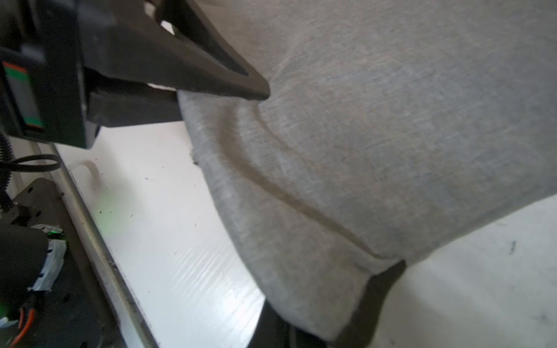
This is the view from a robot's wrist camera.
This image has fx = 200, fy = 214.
Prompt: Determine whether the spot at x=183, y=283 or the spot at x=173, y=225 is closer to the camera.
Response: The spot at x=183, y=283

Prompt: Determine whether the spot at x=80, y=314 is positioned farther from the camera than the spot at x=203, y=37. Answer yes or no.
Response: Yes

Prompt: What's the distance from my viewpoint to the spot at x=143, y=291? Roughly is fine. Spell it out.
Response: Sixteen centimetres

